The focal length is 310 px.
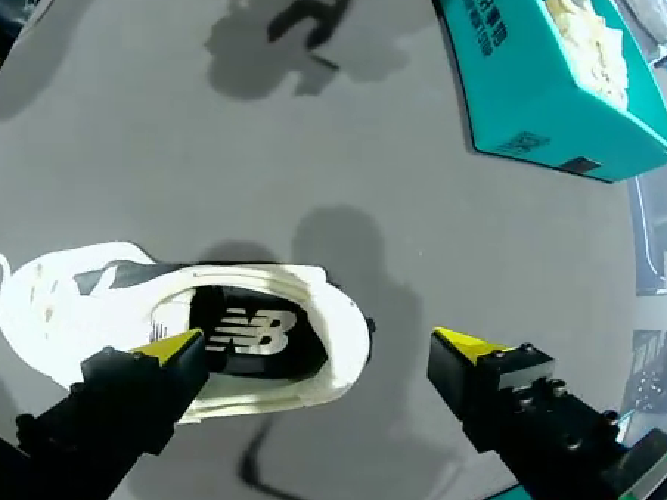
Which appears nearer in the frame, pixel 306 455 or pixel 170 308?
pixel 170 308

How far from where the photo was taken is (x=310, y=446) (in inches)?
8.96

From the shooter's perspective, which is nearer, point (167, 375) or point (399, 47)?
point (167, 375)

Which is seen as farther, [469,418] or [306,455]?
[306,455]

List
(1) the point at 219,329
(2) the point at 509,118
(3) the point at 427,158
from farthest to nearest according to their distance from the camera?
(3) the point at 427,158
(2) the point at 509,118
(1) the point at 219,329

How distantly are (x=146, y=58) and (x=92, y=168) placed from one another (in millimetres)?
126

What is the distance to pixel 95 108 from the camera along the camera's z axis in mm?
216

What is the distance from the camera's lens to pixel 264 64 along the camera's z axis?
25.1 cm

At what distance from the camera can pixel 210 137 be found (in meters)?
0.236

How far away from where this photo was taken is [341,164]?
255 mm

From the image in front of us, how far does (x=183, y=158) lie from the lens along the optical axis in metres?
0.231

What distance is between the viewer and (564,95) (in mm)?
160

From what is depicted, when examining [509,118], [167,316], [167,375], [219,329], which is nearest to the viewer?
[167,375]

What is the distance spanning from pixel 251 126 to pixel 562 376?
0.439 metres

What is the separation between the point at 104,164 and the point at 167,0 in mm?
215

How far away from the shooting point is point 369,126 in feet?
0.863

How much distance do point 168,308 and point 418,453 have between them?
253mm

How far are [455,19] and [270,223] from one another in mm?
316

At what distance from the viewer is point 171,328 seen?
0.136m

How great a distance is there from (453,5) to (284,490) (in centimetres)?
54.2

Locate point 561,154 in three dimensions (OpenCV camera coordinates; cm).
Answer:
(24.6, -9.5, 25.8)

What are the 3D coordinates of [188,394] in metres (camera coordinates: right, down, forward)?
(-0.046, 0.048, 0.086)

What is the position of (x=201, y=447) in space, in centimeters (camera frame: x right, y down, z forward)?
(-10.8, 17.1, 21.0)
